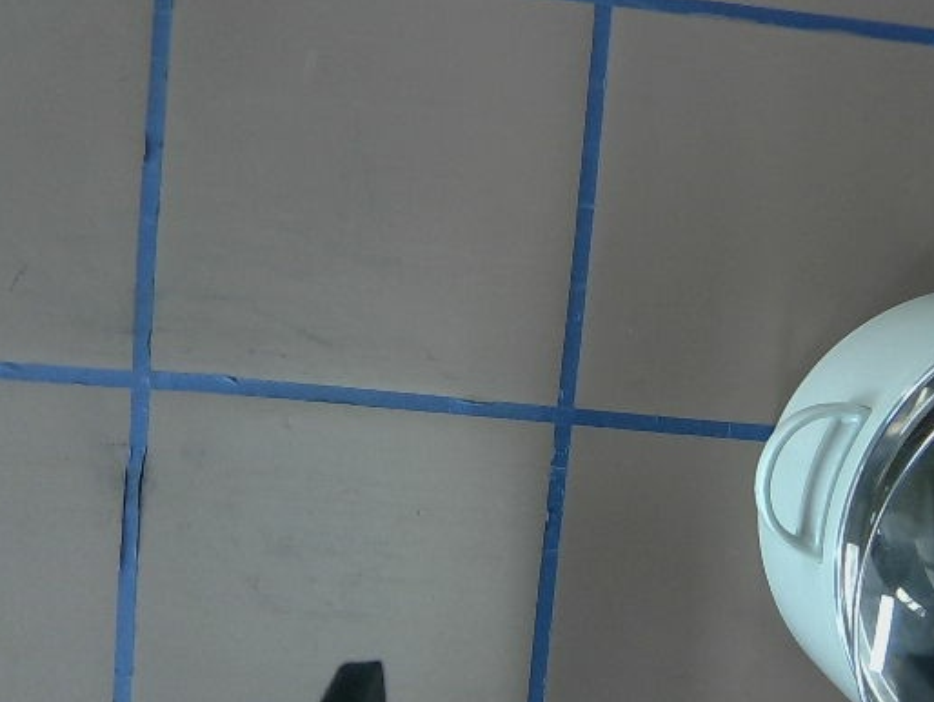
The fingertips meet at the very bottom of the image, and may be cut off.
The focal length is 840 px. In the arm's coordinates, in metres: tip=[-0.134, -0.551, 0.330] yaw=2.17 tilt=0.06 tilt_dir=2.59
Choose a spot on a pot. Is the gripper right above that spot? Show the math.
Pot: at (804, 557)
Where the gripper would land: (561, 427)
Gap right in the picture ≈ 0.107 m
Gap up in the picture ≈ -0.047 m
Picture right, in the arm's axes = (cos(yaw), sin(yaw)) = (cos(2.17), sin(2.17)) = (-0.564, 0.826)
Picture up, in the arm's axes = (-sin(yaw), cos(yaw)) = (-0.826, -0.564)
Move = gap right * picture right + gap up * picture up = 0.107 * (-0.564, 0.826) + (-0.047) * (-0.826, -0.564) = (-0.022, 0.115) m
Target = tip + move = (-0.134, -0.551) + (-0.022, 0.115) = (-0.156, -0.436) m
Distance to move = sqrt((-0.022)^2 + 0.115^2) = 0.117 m
Lined up (within 0.02 m)? 0.117 >= 0.02, so no
